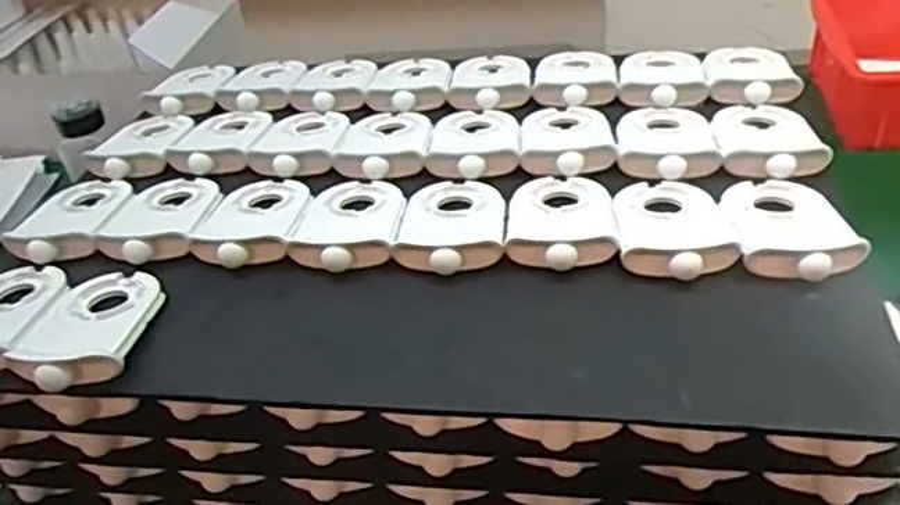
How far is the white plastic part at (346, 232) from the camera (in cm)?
47.1
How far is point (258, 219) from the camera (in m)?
0.469
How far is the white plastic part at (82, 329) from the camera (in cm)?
41.0
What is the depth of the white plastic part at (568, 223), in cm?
45.3
